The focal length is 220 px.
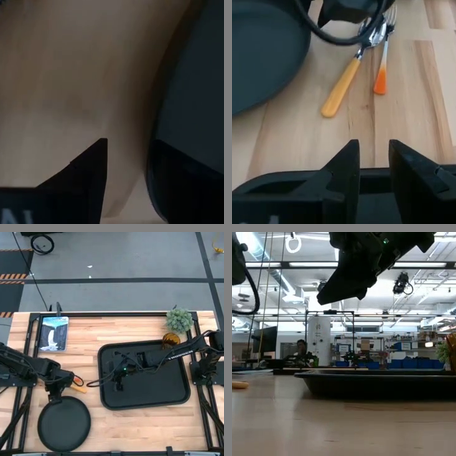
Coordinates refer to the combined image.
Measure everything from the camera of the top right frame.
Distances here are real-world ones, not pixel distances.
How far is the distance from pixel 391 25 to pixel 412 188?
0.328m

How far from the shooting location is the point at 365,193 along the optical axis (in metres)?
0.225

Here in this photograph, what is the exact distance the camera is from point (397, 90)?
0.957 ft

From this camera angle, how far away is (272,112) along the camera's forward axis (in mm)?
279

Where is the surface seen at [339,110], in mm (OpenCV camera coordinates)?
(-5, -2, 279)

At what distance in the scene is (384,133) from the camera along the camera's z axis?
0.859ft

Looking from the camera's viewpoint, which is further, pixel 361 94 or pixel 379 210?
pixel 361 94

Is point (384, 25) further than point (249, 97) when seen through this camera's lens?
Yes

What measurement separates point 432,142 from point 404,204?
18.9 centimetres

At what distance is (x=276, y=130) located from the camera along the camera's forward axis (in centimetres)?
26.7

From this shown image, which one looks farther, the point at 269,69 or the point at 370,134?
the point at 269,69

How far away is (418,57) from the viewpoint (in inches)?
12.63

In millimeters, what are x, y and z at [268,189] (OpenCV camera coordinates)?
(-73, 76, 219)

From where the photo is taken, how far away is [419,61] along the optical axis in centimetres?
31.7

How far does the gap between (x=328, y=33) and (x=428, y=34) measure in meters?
0.160

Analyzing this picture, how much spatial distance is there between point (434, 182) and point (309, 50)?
30.2 centimetres

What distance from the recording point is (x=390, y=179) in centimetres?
22.0
